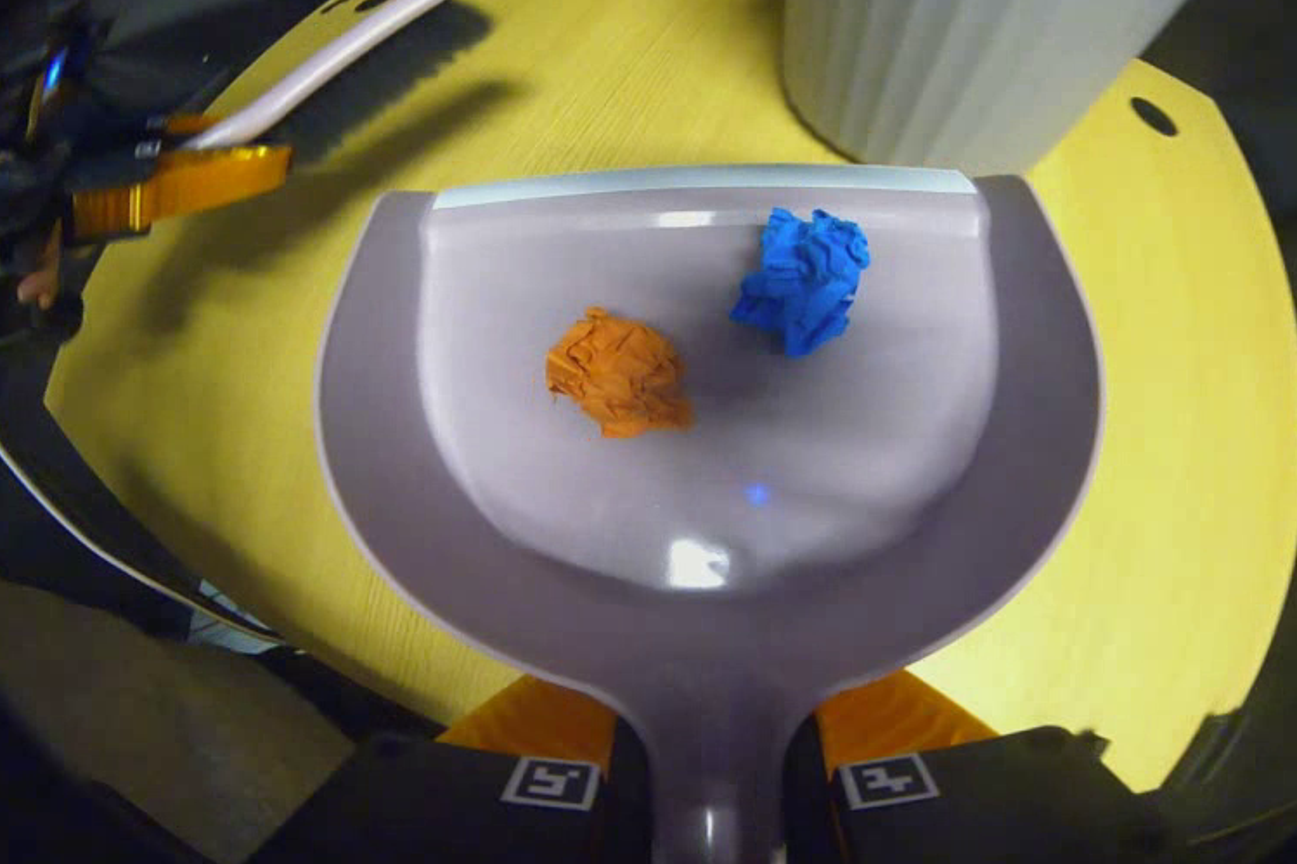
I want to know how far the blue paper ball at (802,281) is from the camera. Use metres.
Roughly 0.150 m.
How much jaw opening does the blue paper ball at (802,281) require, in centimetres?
Around 3.0 cm across.
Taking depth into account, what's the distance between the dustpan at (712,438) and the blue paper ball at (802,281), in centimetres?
About 5.5 cm apart.
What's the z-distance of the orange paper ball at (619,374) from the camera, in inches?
Somewhere near 5.9 in.
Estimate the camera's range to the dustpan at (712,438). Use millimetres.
Close to 149 mm.
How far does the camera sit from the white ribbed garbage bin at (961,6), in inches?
It's about 5.3 in away.
